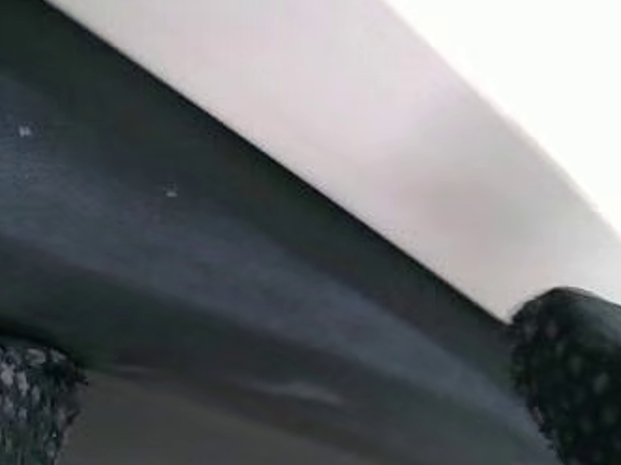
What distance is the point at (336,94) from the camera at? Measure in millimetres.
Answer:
Around 78 mm.
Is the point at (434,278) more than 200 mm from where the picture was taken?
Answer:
No
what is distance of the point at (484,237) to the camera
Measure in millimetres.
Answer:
Roughly 100 mm from the viewpoint.
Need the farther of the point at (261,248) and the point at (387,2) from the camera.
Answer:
The point at (261,248), it's more distant.
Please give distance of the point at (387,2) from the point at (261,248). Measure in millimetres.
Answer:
They're about 33 mm apart.
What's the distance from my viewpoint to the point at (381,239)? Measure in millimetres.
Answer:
Roughly 102 mm from the viewpoint.
